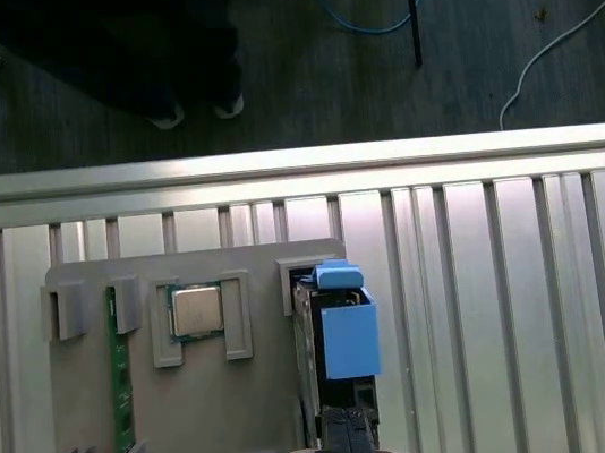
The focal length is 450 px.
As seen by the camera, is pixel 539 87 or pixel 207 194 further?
pixel 539 87

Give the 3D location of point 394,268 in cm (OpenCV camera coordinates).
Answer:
(6.7, 3.1, 32.4)

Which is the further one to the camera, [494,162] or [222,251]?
[494,162]

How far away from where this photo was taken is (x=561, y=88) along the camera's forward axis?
3.897ft

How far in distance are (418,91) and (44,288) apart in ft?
3.500

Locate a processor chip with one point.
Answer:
[196,310]

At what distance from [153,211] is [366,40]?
3.305ft

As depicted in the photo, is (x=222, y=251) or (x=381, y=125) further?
(x=381, y=125)

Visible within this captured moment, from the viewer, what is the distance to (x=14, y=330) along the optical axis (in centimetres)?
30.4

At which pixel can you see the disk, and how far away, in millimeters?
[348, 335], 163 millimeters

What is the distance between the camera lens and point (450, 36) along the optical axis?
1182mm

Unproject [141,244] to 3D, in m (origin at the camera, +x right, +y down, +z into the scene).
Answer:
(-0.112, 0.012, 0.314)

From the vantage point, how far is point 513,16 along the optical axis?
3.940 feet

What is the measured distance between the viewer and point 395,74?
1.160 meters

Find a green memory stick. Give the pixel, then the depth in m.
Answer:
(118,376), 0.282 m

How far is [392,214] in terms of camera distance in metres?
0.330

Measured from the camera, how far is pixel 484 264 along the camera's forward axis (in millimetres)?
327

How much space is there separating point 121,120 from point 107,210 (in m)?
0.892

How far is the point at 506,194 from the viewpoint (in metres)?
0.334

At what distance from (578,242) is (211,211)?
0.275 metres
